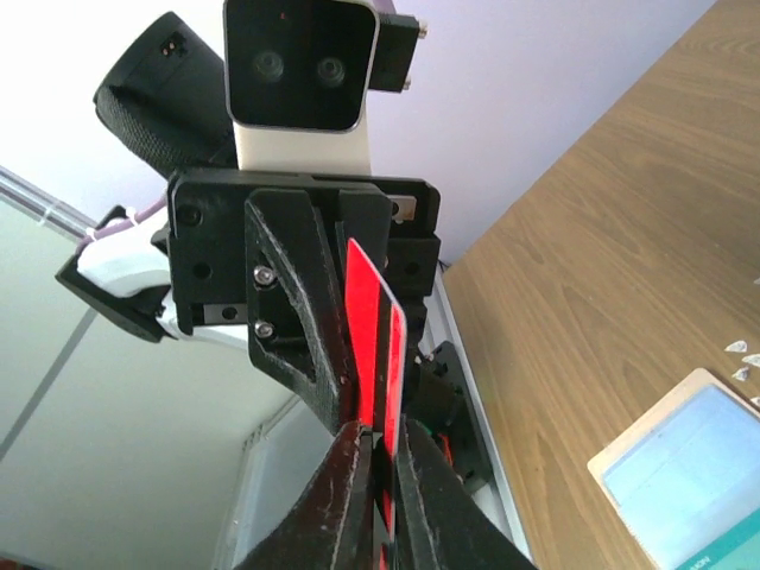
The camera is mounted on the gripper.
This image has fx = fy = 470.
If the red credit card at (373,309) and the teal credit card at (734,551) were towed in a line straight toward the camera, would the teal credit card at (734,551) be in front?
No
Assuming they are the same real size, which would fill less of this camera's frame, the teal credit card at (734,551) or the red credit card at (373,309)?
The teal credit card
Would a gripper moving from the red credit card at (373,309) to the teal credit card at (734,551) need to go rightward in the frame?
Yes
To bring the red credit card at (373,309) toward the teal credit card at (734,551), should the gripper drag it leftward in the image?
No
